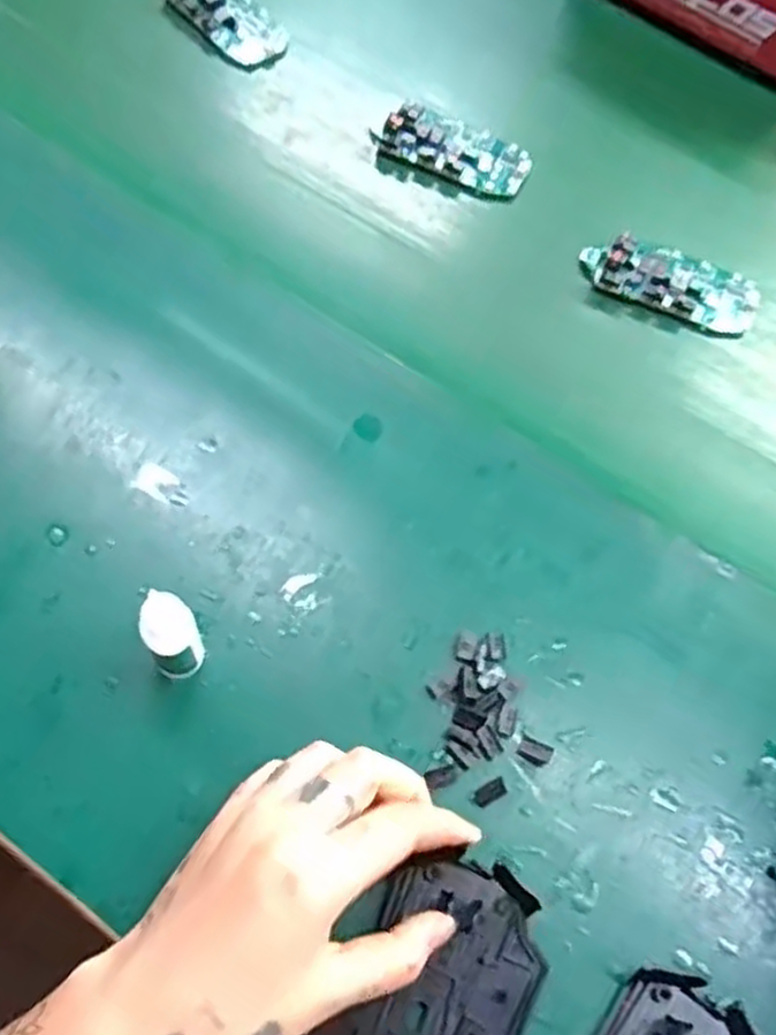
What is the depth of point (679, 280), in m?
0.47
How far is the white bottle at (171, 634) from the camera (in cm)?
35.5
